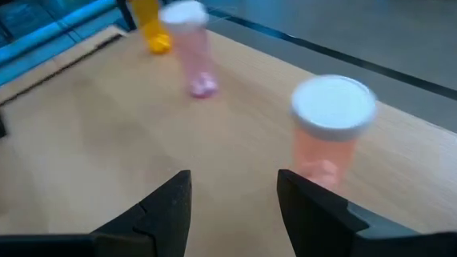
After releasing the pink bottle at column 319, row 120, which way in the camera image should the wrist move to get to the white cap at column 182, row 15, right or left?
left

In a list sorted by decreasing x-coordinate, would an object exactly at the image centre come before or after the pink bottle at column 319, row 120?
after

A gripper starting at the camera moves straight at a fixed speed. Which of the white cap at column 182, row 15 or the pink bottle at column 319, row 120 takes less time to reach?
the pink bottle

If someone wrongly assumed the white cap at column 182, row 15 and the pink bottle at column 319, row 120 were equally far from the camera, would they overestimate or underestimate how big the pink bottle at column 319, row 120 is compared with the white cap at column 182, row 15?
overestimate

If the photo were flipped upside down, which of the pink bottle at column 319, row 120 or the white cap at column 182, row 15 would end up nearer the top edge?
the pink bottle

